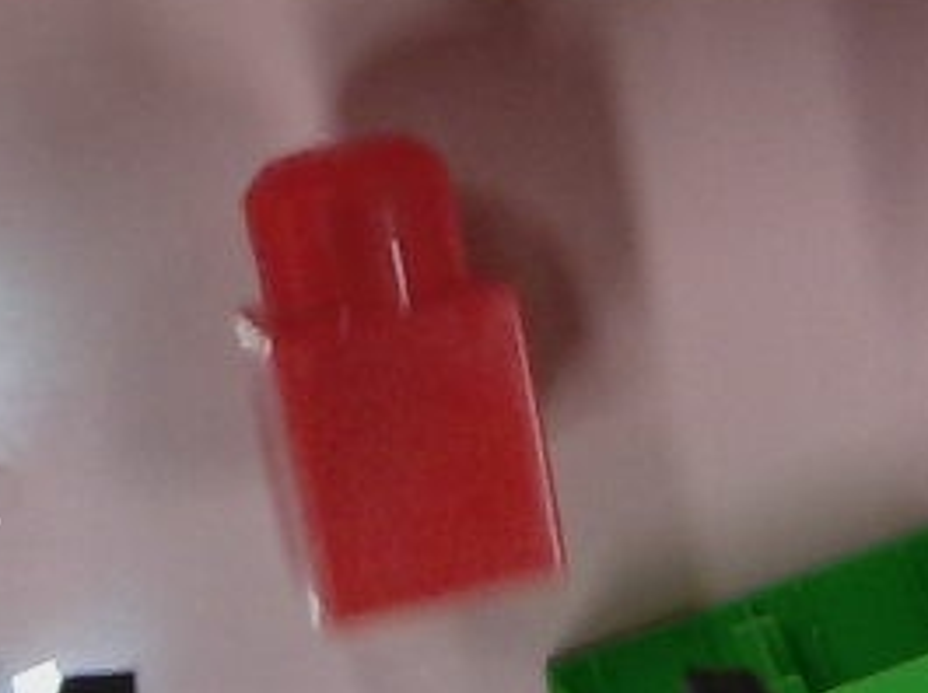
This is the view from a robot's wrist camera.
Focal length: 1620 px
To grasp the red block at (400,365), the gripper must open about 3.0 centimeters.
The estimated length of the red block at (400,365) is 5.7 centimeters.
